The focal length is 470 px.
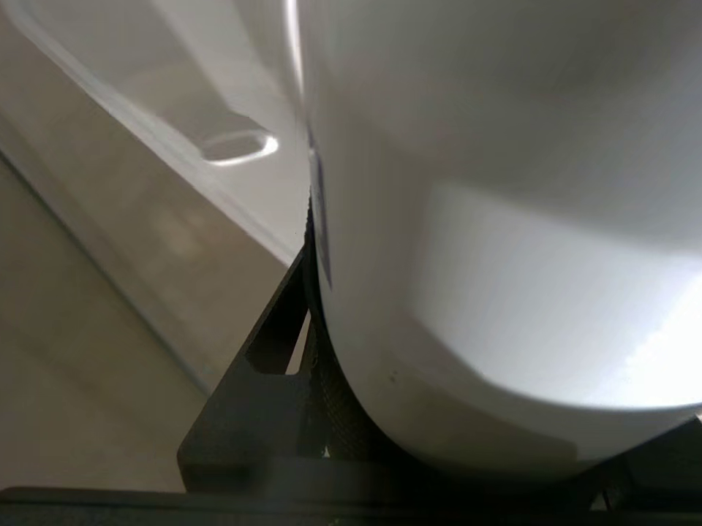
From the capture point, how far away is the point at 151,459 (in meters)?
0.34

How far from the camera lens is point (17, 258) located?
324 millimetres

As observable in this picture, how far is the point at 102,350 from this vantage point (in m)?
0.33

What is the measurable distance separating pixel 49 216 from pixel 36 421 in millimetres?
146

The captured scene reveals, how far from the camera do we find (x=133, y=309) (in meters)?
0.32

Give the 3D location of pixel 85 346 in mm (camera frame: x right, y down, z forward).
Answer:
(-176, 56, 328)

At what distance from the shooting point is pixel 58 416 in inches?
13.52

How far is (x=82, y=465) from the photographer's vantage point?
349mm

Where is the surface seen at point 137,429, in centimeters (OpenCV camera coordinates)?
(-14.5, 11.5, 33.5)

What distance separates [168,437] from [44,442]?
0.09 meters

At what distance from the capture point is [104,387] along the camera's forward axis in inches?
13.09

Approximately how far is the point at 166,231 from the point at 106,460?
0.571ft

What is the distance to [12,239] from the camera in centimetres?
32.4

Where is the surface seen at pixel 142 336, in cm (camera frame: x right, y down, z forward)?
(-13.5, 4.8, 32.0)

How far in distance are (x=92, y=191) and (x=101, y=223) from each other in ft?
0.07

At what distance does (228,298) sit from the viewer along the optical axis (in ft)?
1.00
